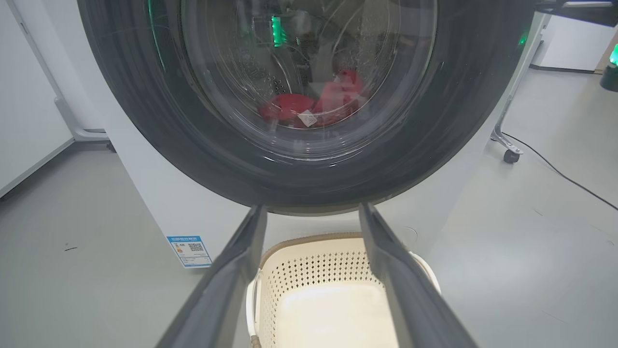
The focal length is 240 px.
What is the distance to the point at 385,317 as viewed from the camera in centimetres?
43.5

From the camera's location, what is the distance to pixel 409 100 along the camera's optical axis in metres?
0.308

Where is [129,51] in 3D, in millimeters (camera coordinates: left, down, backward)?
(178, -119, -227)

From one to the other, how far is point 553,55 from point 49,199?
3.883 metres

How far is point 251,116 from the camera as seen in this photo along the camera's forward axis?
0.358m

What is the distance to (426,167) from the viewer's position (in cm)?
31.4

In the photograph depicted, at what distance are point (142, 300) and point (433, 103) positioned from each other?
0.620 m

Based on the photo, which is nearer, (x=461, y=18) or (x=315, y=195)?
(x=461, y=18)

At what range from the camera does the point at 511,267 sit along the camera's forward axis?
1.749ft

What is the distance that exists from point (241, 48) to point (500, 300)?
0.673 m

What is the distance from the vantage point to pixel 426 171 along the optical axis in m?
0.318

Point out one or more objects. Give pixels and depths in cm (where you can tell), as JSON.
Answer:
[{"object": "caster", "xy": [511, 157], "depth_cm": 88.4}, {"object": "washing machine", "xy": [159, 193], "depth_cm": 36.5}, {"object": "white panel", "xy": [29, 97]}, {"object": "blue sticker", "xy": [189, 249], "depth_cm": 45.1}]

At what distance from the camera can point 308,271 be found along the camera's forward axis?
0.449 meters

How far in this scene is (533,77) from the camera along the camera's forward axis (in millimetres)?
2095

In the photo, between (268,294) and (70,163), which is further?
(70,163)

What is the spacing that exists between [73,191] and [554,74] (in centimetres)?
375.6

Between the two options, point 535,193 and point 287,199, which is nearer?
point 287,199

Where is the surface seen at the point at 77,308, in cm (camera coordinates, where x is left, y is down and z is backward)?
(45.8, 27.3, -44.4)
